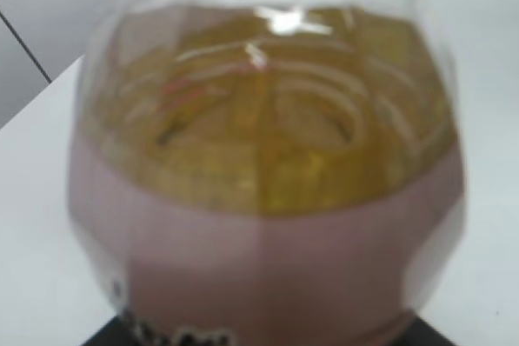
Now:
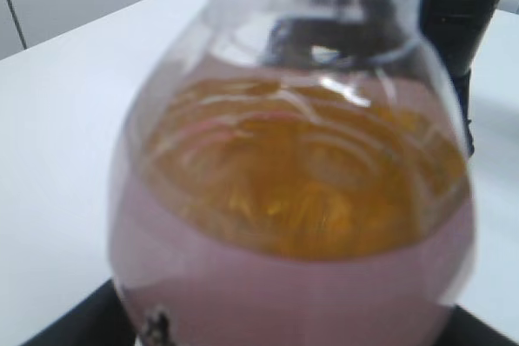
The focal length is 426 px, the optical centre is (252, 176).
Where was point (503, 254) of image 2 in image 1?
out of view
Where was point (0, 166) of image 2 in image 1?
[60, 199]
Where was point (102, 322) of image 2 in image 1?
on the gripper
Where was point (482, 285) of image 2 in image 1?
out of view
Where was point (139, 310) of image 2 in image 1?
on the gripper
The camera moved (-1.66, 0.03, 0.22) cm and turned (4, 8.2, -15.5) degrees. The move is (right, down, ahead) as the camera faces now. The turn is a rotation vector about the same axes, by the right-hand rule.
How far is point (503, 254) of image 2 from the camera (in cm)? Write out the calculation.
Match in image 1: out of view, so can't triangulate
Estimated depth ≈ 27.0 cm
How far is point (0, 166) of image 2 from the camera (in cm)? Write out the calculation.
Match in image 1: (60, 199)
Lens distortion: small
With the camera's turn undone = (60, 199) rotated by (-4, -8.2, 15.5) degrees = (-22, 166)
Disparity in x = -22 - 0 = -22 px
Pixels from centre = -22 - 252 = -274 px
Depth = (focal length * move right - pixels from centre * move ahead) / disparity = (426 * (-1.66) - (-274) * 0.22) / (-22) = (-707.16 - (-60.28)) / (-22) = -646.88 / (-22) = 29.4 cm
